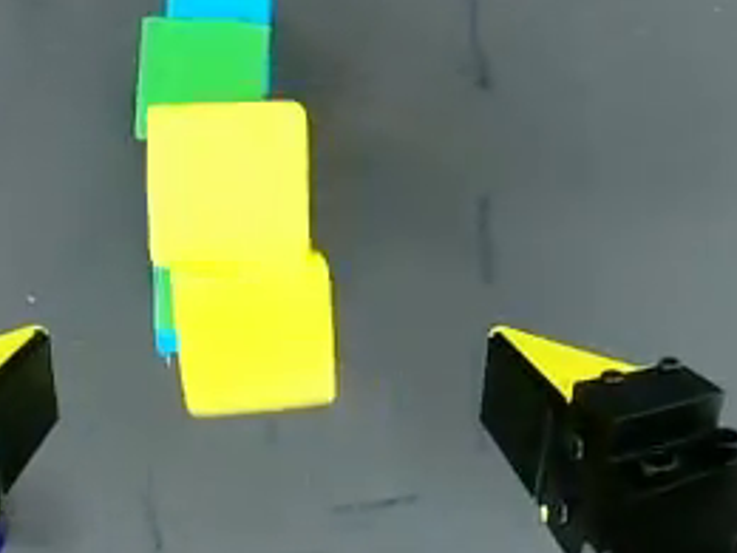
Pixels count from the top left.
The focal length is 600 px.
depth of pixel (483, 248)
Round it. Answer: It's 22 centimetres away.
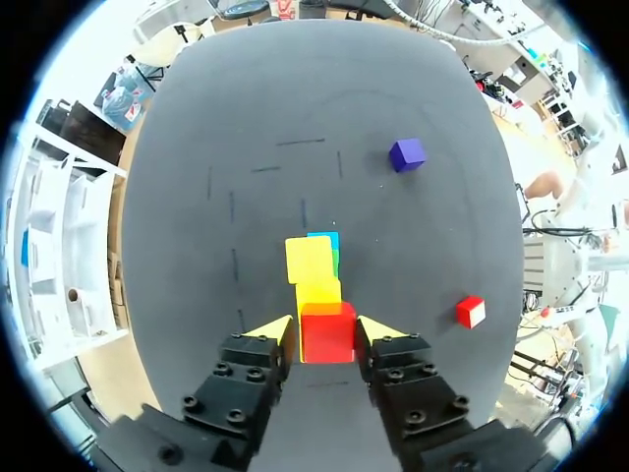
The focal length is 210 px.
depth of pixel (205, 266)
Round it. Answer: It's 22 centimetres away.
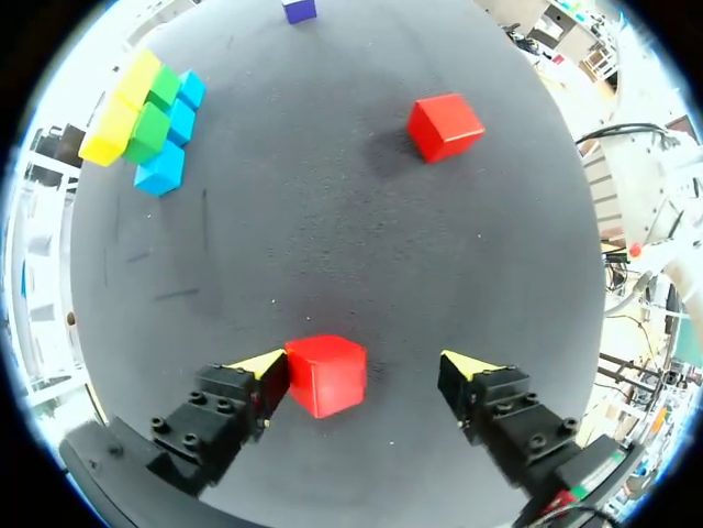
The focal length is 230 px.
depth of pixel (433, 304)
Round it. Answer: It's 13 centimetres away.
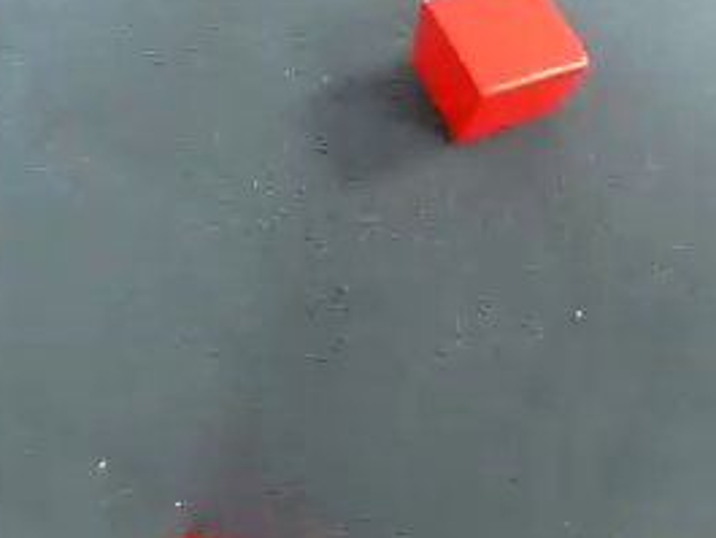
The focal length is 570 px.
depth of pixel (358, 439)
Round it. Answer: It's 13 centimetres away.
